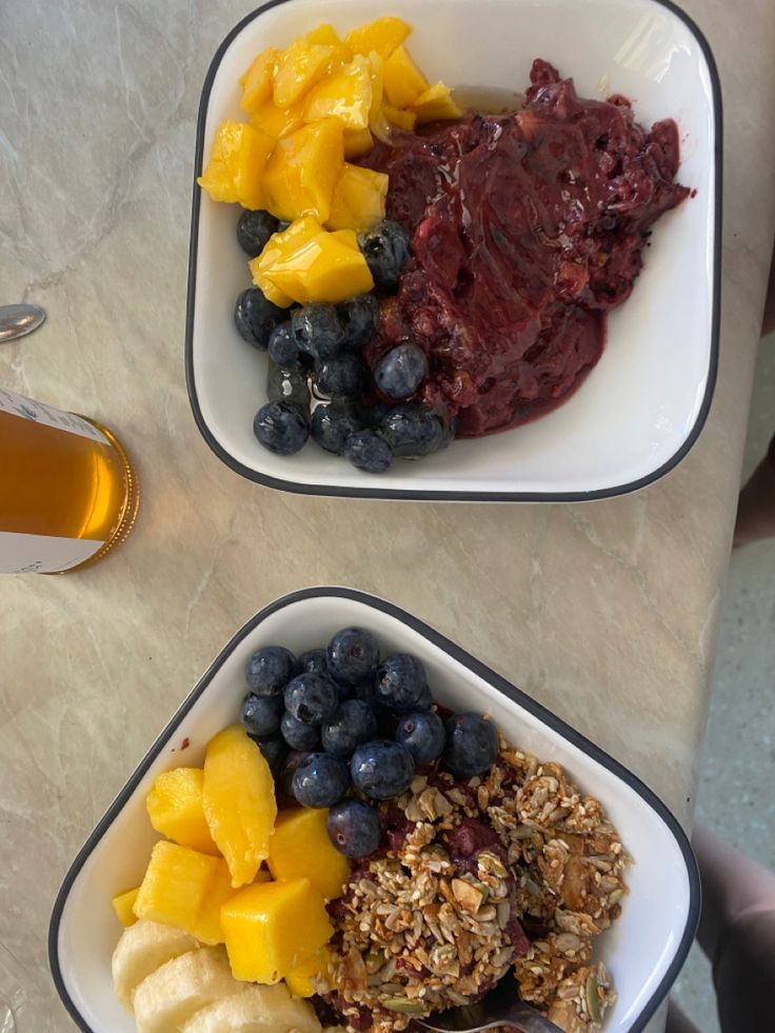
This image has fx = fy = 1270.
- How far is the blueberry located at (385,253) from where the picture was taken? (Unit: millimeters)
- 366 mm
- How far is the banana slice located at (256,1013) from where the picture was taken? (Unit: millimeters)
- 344 mm
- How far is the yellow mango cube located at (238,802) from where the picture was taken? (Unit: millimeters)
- 347 mm
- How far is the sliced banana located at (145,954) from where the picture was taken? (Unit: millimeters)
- 352 mm
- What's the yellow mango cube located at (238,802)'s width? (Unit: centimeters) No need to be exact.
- 2 cm
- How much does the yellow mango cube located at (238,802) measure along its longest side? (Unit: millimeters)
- 43 mm
